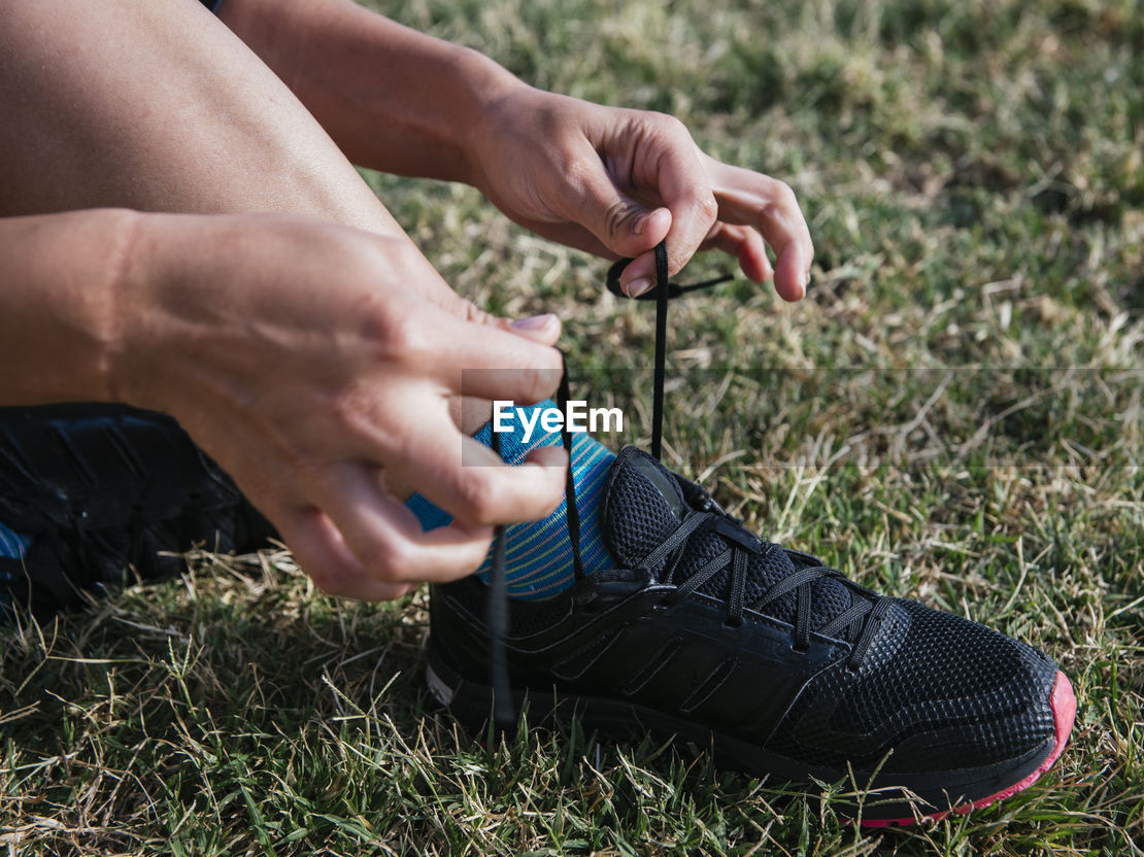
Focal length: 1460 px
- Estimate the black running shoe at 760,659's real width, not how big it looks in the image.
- ~8.2 cm.
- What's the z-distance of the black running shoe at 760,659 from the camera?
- ~55.2 cm.
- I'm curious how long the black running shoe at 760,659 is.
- ~24.5 cm.
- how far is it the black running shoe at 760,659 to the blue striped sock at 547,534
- ~9.4 cm.
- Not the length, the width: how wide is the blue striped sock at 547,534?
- ~7.6 cm.
